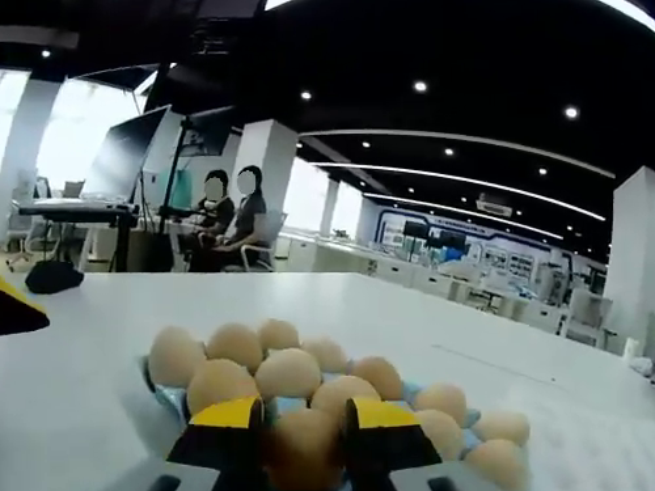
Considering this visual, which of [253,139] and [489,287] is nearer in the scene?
[489,287]

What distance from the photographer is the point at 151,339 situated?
0.732ft

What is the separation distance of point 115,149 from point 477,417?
2.863 feet

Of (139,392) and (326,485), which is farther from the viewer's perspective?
(139,392)

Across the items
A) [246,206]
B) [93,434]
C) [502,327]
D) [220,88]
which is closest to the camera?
[93,434]

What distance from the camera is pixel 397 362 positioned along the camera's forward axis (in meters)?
0.322

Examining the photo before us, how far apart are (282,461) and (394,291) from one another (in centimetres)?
84.7

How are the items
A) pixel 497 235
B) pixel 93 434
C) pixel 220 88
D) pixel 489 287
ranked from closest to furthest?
1. pixel 93 434
2. pixel 489 287
3. pixel 220 88
4. pixel 497 235

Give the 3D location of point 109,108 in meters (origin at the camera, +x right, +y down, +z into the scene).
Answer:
(-3.281, -2.286, 2.909)

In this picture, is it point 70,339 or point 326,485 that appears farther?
point 70,339

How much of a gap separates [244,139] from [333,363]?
199.22 inches

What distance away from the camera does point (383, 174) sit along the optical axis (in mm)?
5882

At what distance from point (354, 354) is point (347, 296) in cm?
33.9

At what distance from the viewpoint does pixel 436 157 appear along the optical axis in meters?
4.835

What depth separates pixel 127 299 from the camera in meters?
0.300

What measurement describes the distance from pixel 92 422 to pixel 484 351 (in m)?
0.546

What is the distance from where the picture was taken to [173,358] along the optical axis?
13.5cm

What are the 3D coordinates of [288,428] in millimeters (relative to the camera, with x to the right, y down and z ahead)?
(-14, 73, 92)

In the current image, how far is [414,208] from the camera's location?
597.7 centimetres

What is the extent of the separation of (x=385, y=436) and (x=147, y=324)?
0.286 metres

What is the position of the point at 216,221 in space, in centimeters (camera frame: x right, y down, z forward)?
(-103.7, -23.8, 246.6)

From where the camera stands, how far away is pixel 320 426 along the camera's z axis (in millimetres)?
95

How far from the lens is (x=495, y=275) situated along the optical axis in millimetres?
2908
